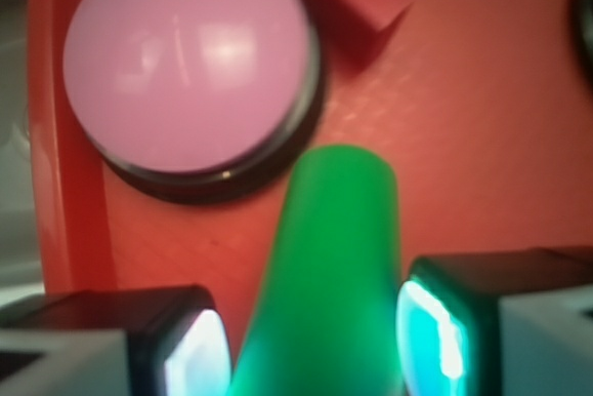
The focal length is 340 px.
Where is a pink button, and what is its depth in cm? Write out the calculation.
Pixel: (187, 46)
Edge pixels: (65, 54), (307, 54)
Size in pixels = 307 − 65 = 242 px
Real size ≈ 7.4 cm
Distance = focal length × real size ÷ size in pixels = 340 × 7.4 ÷ 242 = 10.4 cm
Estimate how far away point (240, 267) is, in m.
0.127
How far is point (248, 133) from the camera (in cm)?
9.8
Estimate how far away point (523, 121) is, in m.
0.135
